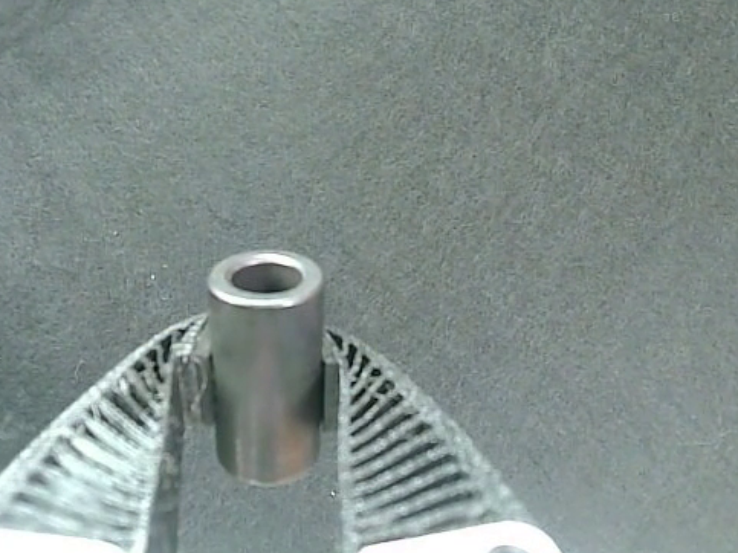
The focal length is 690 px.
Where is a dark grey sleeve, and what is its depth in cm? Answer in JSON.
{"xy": [265, 367], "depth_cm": 11.5}
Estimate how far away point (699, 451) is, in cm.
21.7
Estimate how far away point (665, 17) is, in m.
0.266
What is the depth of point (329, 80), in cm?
25.7
